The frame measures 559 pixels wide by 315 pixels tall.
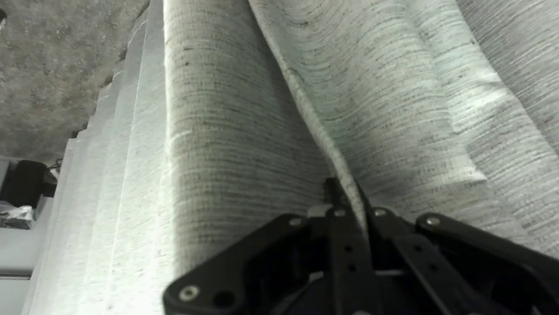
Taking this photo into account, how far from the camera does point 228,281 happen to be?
90mm

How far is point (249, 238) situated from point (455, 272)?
63 mm

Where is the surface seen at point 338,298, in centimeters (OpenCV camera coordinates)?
(1.3, 3.3, 7.5)

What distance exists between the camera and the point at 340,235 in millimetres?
105

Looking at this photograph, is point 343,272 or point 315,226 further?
point 315,226

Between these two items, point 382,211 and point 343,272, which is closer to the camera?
point 343,272

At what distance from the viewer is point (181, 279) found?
0.299 feet

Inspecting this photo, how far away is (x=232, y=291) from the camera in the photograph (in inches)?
3.45

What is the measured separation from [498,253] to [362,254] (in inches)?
1.77

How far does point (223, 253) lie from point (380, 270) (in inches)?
2.10

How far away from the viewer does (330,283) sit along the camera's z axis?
0.279 ft

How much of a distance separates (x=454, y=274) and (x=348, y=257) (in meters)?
0.028

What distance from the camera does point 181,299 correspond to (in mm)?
83

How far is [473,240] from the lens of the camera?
0.108 m

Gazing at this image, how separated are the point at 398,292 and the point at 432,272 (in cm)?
1.1

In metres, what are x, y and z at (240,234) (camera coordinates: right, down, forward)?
(-0.017, 0.032, 0.134)

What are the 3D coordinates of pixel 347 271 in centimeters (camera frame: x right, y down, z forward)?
(1.8, 3.1, 8.7)

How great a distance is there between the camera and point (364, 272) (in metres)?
0.087

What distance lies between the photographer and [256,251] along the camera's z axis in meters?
0.102
